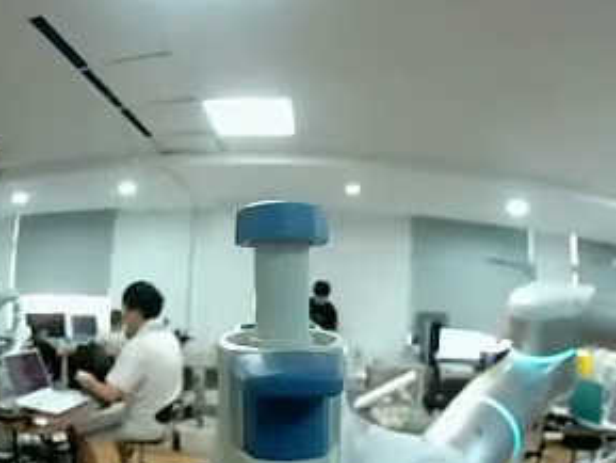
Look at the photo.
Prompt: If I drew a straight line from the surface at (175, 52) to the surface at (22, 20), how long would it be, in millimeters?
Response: I get 874 millimeters.

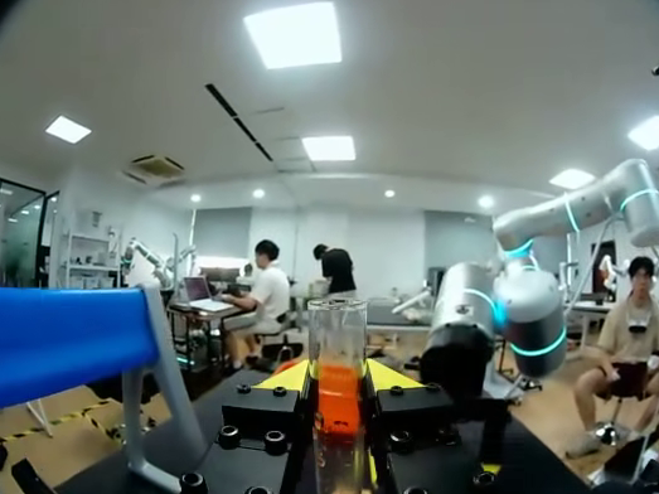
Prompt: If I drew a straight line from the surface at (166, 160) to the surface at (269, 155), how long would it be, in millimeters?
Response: I get 1587 millimeters.

